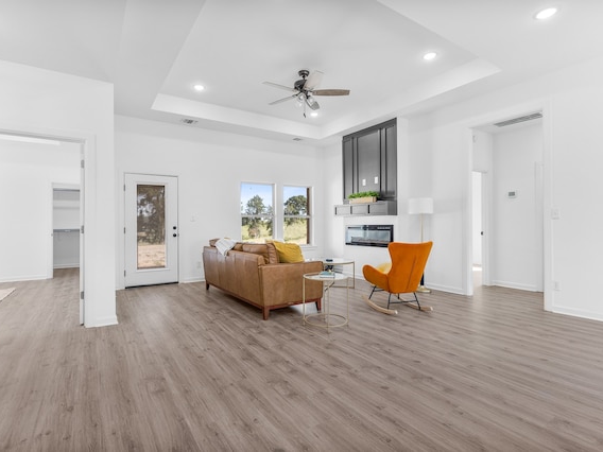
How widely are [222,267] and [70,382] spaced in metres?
2.64

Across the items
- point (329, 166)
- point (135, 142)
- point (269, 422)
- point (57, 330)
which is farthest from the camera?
point (329, 166)

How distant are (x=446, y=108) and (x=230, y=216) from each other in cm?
447

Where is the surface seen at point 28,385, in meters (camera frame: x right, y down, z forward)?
(-1.94, 1.14, 2.26)

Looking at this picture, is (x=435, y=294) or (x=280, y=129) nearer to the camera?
(x=435, y=294)

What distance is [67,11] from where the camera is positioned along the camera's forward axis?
8.67 ft

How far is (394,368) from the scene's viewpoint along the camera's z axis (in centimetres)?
256

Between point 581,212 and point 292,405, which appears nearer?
point 292,405

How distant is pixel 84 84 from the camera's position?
3630 millimetres

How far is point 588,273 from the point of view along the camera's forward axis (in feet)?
13.0

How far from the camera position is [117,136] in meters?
5.65

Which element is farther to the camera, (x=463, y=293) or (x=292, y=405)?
(x=463, y=293)

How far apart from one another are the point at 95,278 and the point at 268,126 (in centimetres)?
427

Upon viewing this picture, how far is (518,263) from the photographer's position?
5749mm

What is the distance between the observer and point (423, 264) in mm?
4244

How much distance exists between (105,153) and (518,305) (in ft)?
18.6

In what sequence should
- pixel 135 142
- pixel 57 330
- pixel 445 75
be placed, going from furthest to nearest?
1. pixel 135 142
2. pixel 445 75
3. pixel 57 330

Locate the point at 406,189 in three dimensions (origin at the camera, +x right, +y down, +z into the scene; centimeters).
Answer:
(192, -67, 608)

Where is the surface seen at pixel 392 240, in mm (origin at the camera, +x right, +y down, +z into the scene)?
(1686, 268, 6140)

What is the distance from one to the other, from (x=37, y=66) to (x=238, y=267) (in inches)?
123

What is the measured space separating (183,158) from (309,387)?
5270mm

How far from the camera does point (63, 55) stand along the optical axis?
10.5ft

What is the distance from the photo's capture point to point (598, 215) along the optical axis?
389cm
